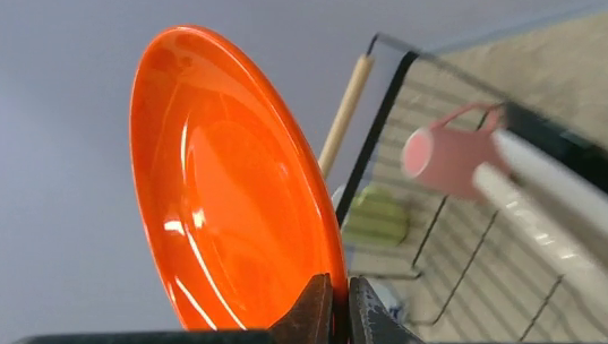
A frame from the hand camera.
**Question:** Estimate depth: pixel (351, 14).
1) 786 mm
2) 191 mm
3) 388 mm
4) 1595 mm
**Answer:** 1)

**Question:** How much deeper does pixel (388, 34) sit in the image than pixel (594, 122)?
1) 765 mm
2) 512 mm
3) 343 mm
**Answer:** 3)

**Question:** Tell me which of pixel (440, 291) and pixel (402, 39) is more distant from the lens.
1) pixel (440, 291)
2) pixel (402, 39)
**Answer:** 2)

